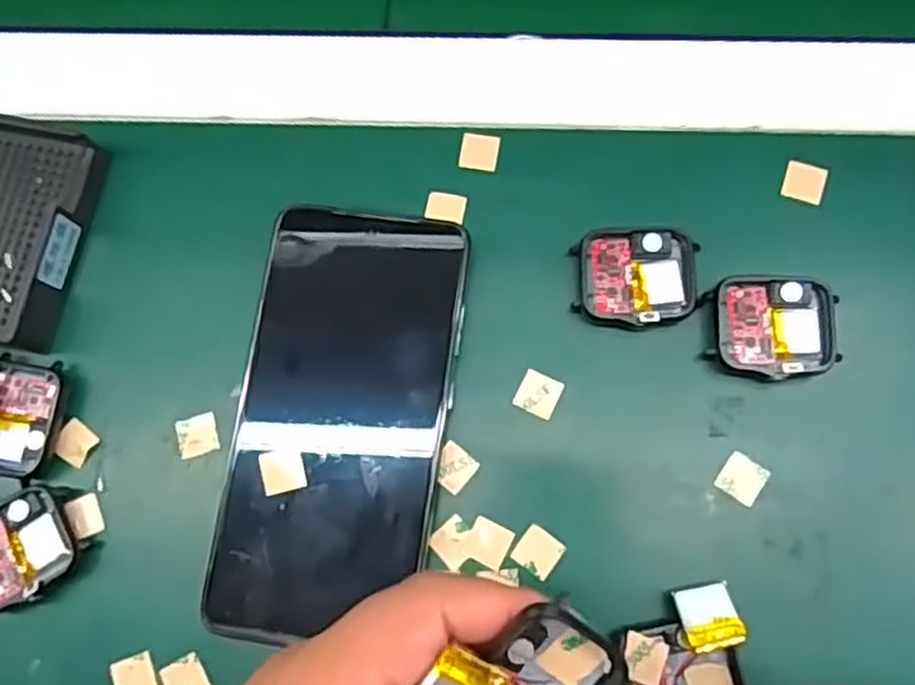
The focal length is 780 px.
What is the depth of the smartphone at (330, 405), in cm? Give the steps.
Edges: (368, 212), (294, 642)
True size across the view: about 16.5 cm
Apparent size = sqrt((368 - 294)^2 + (642 - 212)^2) = 436 px
Distance = focal length * true size / apparent size = 780 * 16.5 / 436 = 29.5 cm
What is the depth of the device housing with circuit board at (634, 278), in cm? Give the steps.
Edges: (568, 250), (700, 249)
True size across the view: about 5.1 cm
Apparent size = sqrt((700 - 568)^2 + (250 - 249)^2) = 132 px
Distance = focal length * true size / apparent size = 780 * 5.1 / 132 = 30.1 cm
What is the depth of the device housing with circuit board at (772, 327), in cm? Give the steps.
Edges: (704, 354), (841, 354)
True size across the view: about 5.2 cm
Apparent size = 841 - 704 = 137 px
Distance = focal length * true size / apparent size = 780 * 5.2 / 137 = 29.6 cm
